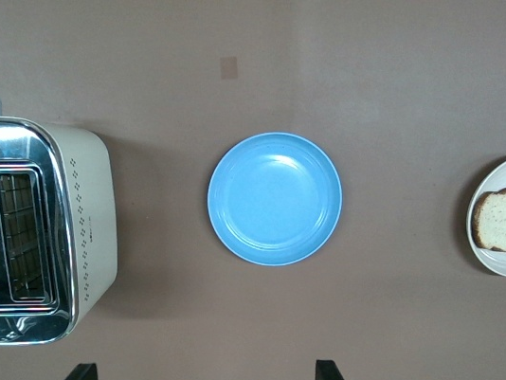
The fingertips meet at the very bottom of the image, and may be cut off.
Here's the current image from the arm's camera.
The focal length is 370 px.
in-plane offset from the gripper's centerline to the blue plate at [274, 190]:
Right: 7.3 centimetres, up: 9.0 centimetres.
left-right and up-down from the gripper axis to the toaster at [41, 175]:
Left: 18.5 centimetres, up: 10.0 centimetres.
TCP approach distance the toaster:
21.8 centimetres.
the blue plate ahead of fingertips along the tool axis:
40.0 centimetres.
